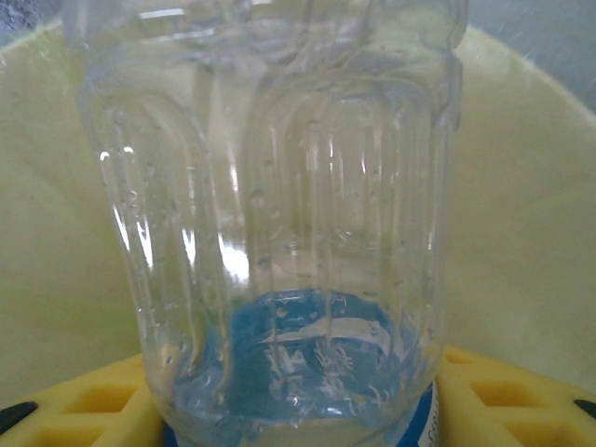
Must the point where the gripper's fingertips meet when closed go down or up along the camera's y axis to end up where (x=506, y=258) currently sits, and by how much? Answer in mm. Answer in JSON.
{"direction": "up", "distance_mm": 20}

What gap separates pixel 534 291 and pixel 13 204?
22.7cm

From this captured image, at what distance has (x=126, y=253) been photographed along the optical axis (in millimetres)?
238

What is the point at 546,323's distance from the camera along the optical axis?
13.8cm

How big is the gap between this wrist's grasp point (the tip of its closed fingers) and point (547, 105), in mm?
109

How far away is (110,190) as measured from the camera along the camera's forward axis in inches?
7.73

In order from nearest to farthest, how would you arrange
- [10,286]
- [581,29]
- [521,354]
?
[581,29]
[521,354]
[10,286]

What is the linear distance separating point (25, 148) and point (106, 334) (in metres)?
0.144

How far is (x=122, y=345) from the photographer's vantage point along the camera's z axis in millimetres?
263

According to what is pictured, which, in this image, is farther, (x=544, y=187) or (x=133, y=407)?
(x=544, y=187)

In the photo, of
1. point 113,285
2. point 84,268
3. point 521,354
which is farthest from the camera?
point 113,285

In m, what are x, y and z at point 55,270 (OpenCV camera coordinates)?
(-0.134, 0.026, 0.198)

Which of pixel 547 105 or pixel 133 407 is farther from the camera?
pixel 547 105

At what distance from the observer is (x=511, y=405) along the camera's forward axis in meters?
0.069

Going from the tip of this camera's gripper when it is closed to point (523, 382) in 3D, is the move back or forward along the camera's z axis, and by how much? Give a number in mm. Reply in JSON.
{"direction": "back", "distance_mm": 24}

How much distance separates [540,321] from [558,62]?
3.72 inches

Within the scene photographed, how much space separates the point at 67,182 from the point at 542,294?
217mm

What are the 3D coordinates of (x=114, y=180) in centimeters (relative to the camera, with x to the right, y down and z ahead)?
(-9.7, -2.3, 19.0)

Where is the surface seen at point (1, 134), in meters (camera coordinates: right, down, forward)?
(-0.119, -0.036, 0.144)

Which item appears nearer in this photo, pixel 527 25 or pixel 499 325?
pixel 527 25

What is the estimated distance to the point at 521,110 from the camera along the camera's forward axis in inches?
4.88

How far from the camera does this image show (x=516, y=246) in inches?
5.94

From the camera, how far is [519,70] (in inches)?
4.64

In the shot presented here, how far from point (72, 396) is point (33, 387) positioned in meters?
0.165

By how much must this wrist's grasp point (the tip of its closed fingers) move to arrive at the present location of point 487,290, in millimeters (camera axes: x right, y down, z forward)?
(90, -3, 82)

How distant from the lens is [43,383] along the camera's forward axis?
196mm

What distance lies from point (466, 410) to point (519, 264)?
0.359 ft
